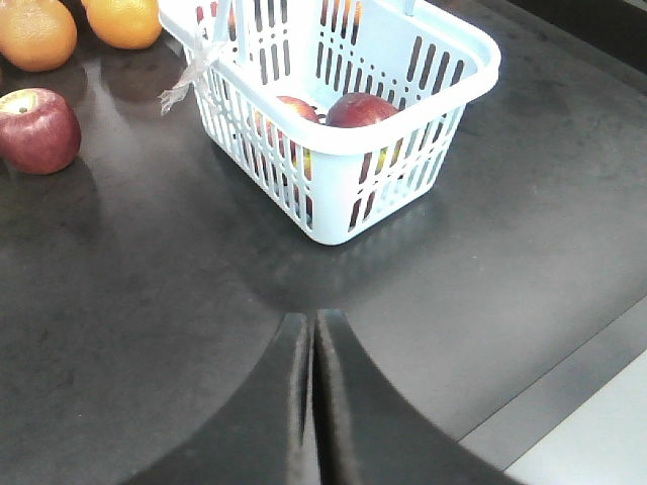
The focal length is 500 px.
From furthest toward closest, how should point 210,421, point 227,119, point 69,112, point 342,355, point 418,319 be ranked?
point 69,112, point 227,119, point 418,319, point 342,355, point 210,421

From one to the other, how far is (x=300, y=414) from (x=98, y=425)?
32.6cm

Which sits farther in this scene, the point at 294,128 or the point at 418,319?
the point at 418,319

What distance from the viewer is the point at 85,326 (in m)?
0.40

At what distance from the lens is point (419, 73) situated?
0.47m

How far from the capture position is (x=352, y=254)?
1.468 ft

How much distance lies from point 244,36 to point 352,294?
221mm

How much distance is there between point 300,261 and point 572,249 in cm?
24.9

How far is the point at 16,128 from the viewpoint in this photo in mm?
458

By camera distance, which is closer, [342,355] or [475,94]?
[342,355]

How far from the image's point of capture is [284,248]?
1.480ft

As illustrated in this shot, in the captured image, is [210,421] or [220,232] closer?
[210,421]

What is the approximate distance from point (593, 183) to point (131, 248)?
46.0 cm

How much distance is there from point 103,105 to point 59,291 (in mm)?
259

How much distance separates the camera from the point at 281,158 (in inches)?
16.07

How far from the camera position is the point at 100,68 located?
635 mm

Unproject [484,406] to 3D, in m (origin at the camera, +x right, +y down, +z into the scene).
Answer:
(0.127, 0.134, 0.360)

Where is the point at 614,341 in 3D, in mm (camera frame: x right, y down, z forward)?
(239, 94, 390)

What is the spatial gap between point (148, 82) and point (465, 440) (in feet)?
1.71

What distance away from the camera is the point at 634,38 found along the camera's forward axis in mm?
650

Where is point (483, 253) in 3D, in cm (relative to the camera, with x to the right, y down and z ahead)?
(15.9, 2.9, 45.1)

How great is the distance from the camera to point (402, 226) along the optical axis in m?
0.47

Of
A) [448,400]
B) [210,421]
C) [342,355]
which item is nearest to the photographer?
[210,421]
